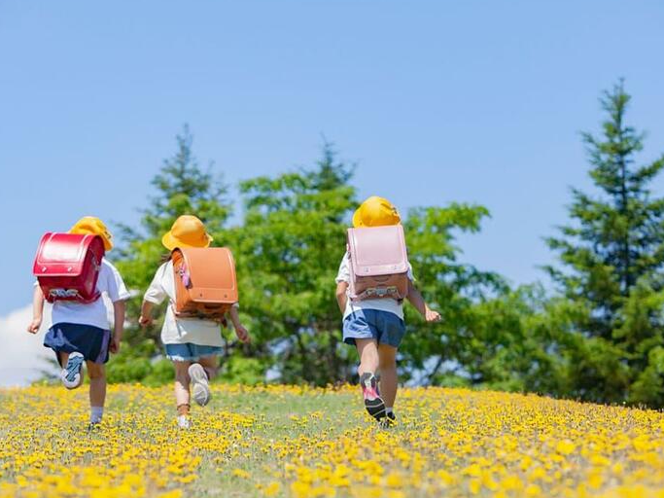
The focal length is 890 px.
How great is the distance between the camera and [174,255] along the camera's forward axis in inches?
359

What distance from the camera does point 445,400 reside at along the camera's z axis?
43.2 ft

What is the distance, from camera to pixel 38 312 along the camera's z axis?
8988mm

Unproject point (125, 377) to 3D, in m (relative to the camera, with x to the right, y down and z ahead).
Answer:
(-7.15, 4.48, 31.32)

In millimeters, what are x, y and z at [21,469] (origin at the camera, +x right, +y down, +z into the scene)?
(-2172, 1544, 6343)

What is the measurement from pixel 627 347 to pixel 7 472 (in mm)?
28366

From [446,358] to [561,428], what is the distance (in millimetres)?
24089

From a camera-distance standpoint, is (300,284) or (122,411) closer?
(122,411)

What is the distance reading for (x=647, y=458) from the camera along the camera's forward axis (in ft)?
14.9

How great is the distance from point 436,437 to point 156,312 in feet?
103

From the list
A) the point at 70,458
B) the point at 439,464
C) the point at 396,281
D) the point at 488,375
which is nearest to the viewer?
the point at 439,464

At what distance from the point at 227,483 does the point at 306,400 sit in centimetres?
809

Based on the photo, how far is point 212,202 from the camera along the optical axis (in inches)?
1498

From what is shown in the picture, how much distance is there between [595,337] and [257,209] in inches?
522

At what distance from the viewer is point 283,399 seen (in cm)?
1387

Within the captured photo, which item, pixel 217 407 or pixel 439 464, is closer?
pixel 439 464

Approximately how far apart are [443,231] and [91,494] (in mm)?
25641

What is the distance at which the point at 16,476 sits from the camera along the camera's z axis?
234 inches

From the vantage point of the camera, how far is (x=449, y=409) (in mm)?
10902

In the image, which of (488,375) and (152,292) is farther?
(488,375)

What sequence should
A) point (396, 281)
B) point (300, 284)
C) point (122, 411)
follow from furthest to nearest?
point (300, 284), point (122, 411), point (396, 281)

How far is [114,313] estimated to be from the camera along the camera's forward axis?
30.0ft

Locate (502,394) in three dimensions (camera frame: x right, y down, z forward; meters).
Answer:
(2.97, 2.54, 15.51)
